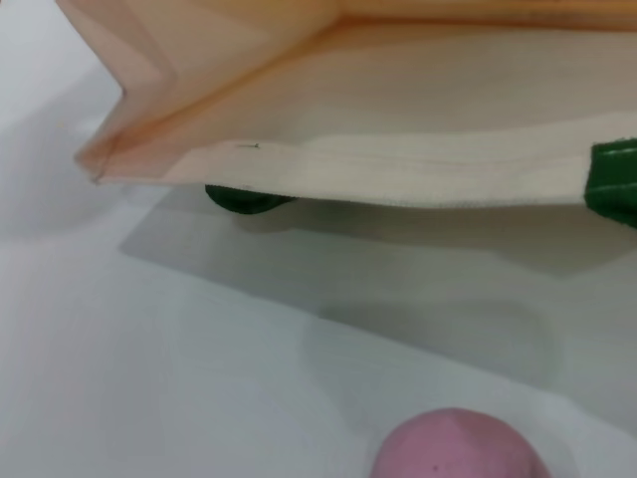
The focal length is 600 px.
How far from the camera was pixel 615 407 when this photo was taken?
0.746 feet

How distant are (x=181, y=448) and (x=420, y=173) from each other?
150 mm

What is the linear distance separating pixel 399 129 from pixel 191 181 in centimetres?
9.2

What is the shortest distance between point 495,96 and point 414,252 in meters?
0.080

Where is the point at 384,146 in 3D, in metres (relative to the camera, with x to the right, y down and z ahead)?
(0.025, -0.039, 0.250)

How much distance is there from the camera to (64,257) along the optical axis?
324 mm

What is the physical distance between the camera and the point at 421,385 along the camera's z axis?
0.807ft

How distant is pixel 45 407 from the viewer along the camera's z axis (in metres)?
0.277

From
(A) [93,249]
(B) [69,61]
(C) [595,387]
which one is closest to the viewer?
(C) [595,387]

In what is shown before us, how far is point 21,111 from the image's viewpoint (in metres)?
0.406

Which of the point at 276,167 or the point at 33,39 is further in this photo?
the point at 33,39

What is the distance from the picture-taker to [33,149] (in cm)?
38.0

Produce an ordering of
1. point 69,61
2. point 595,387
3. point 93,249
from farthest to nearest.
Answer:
point 69,61
point 93,249
point 595,387

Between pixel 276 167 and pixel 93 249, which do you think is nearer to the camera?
pixel 276 167

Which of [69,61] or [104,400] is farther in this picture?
[69,61]

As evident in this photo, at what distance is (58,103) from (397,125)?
0.834ft

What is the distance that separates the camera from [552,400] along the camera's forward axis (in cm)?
23.3

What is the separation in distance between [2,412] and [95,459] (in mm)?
57

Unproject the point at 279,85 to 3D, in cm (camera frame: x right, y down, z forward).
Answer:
(-2.4, -8.0, 31.1)

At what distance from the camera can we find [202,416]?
0.850 ft

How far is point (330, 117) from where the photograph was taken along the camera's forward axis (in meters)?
0.280

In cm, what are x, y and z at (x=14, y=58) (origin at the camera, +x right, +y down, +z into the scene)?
(-23.0, -13.5, 45.0)
